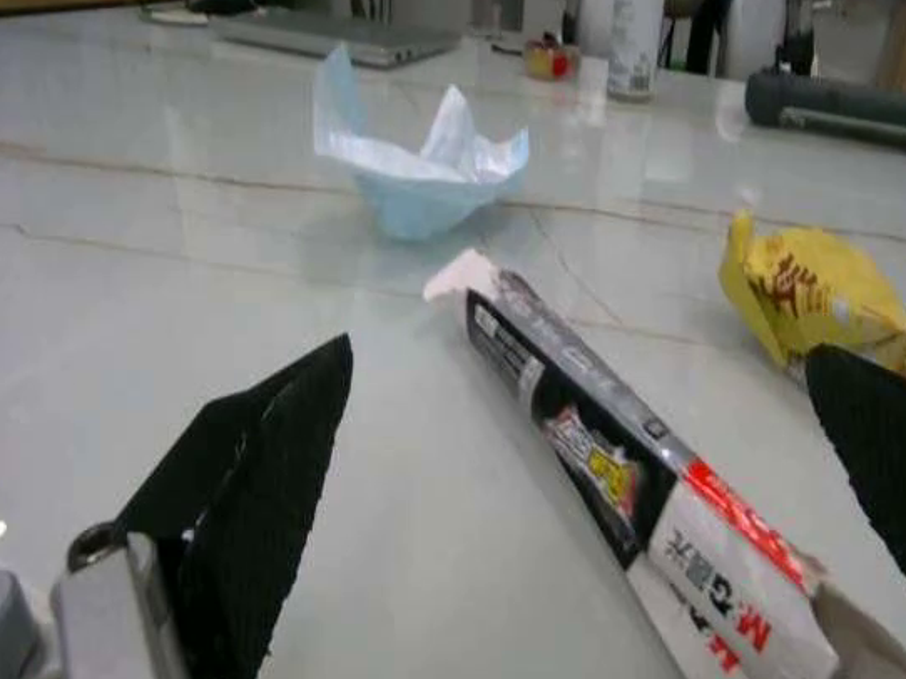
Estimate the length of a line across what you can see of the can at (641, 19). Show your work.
Actual span ≈ 5.0 cm
Opposite edges: (614, 17), (660, 22)
Span in pixels = sqrt((660 - 614)^2 + (22 - 17)^2) = 46 px
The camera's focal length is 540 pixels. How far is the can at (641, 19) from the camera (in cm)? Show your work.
Depth = focal length * actual span / span in pixels = 540 * 5.0 / 46 = 58.7 cm
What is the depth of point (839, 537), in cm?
18.7
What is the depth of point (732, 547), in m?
0.146
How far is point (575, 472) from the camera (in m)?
0.186
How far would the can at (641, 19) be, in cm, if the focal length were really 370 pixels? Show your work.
Depth = focal length * actual span / span in pixels = 370 * 5.0 / 46 = 40.2 cm
